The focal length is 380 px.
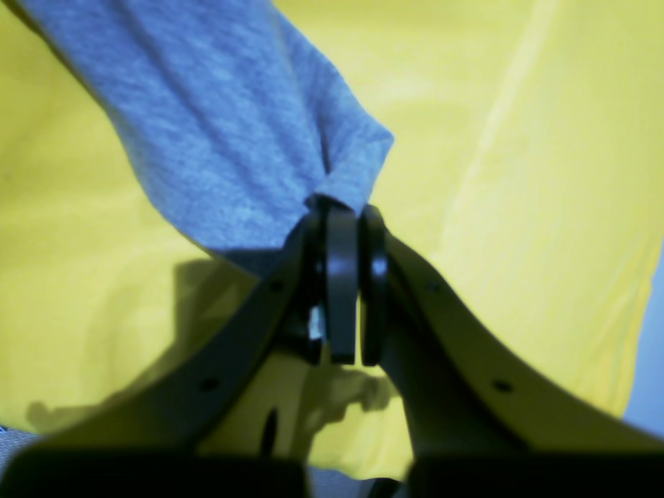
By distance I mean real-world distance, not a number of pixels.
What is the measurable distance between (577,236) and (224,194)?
264mm

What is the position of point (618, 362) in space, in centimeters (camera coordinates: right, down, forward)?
(24.3, 9.6, 30.7)

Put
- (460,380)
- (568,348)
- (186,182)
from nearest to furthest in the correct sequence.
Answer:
(460,380)
(186,182)
(568,348)

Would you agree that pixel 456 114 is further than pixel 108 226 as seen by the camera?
Yes

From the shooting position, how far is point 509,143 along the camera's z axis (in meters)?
0.237

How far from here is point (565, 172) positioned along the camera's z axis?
263 mm

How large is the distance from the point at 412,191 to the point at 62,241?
162 mm

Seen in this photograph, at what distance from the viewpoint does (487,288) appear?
244mm

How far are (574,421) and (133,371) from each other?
163 millimetres

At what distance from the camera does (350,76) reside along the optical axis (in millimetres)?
186

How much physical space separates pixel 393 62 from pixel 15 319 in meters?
0.200

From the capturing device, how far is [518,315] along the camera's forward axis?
260 millimetres

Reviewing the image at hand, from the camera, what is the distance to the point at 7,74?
135 mm

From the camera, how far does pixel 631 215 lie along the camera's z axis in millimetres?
305

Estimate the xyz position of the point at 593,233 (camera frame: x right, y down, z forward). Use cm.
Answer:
(20.6, -1.2, 28.7)

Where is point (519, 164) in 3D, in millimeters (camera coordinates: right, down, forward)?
(123, -55, 243)

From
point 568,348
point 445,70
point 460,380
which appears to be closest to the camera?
point 460,380

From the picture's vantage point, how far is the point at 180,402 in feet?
0.183

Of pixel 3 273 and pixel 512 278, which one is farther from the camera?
pixel 512 278

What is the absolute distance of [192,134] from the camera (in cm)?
13.9

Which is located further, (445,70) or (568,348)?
(568,348)

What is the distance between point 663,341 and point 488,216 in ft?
0.919

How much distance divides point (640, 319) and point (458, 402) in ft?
1.181
